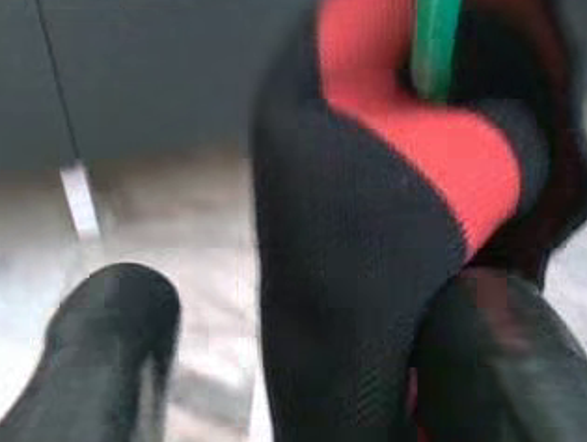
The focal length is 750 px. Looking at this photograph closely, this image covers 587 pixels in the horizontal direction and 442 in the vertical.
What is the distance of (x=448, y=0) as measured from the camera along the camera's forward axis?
0.310 feet

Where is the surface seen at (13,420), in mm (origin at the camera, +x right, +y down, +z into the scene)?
(-27, 19, 69)

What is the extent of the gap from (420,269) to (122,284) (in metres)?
0.040

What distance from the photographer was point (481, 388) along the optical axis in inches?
2.94

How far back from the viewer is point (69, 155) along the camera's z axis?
3.129 ft

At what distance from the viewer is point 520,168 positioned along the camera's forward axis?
9.8cm

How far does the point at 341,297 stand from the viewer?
8.2cm

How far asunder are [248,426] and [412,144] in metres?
0.883

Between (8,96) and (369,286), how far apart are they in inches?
34.74

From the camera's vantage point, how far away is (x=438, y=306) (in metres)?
0.087

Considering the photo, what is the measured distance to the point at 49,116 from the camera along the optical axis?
90.8 centimetres

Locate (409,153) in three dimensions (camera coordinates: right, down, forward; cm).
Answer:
(1.3, -0.7, 8.6)

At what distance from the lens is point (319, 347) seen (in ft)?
0.275

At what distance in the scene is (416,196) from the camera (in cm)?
8.3

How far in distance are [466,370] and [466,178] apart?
2.6 centimetres

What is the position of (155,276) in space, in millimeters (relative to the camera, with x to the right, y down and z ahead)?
(-20, 8, 106)
